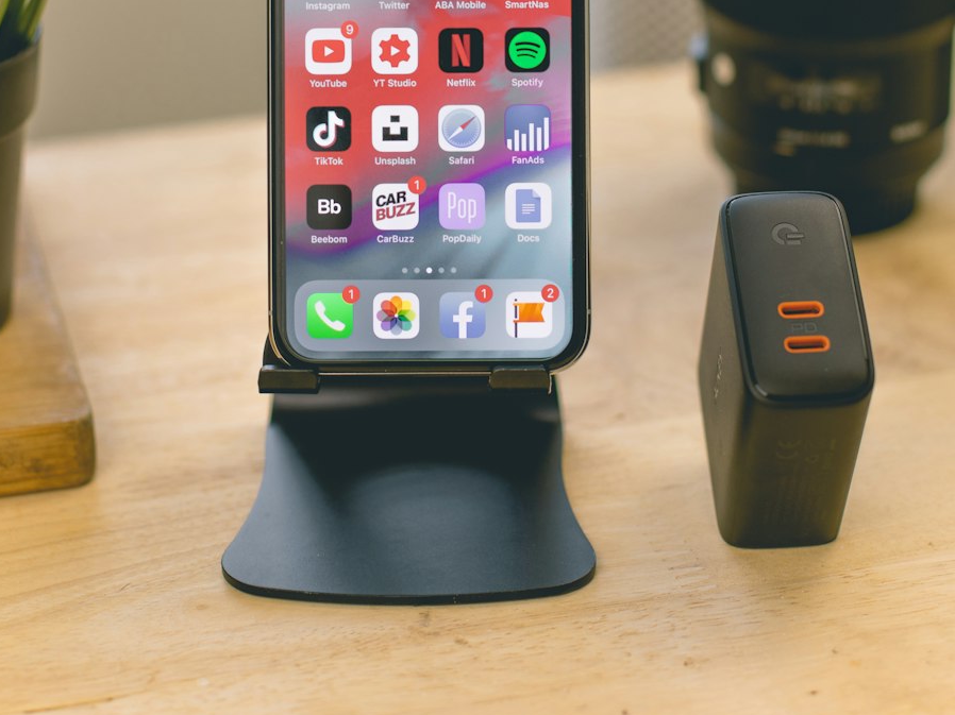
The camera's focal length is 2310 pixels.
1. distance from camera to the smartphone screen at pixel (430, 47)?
520 millimeters
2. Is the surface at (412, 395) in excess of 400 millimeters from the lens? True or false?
true
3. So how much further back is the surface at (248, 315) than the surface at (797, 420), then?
122 millimeters
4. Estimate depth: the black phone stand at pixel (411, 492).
506 millimeters
